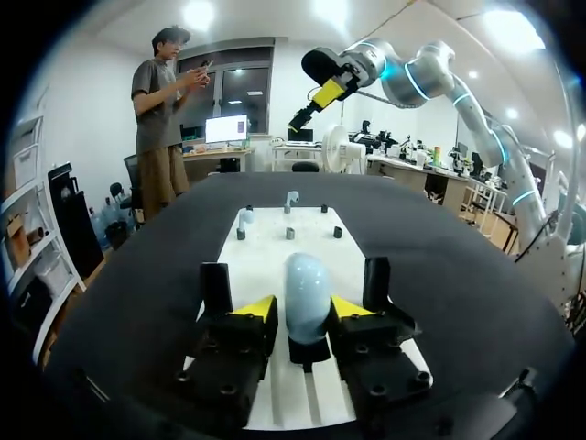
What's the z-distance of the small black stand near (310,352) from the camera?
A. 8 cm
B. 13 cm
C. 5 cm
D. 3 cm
A
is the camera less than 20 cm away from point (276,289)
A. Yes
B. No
A
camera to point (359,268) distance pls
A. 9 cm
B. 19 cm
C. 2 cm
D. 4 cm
B
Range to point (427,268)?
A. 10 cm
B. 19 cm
B
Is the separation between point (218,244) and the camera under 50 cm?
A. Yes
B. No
A
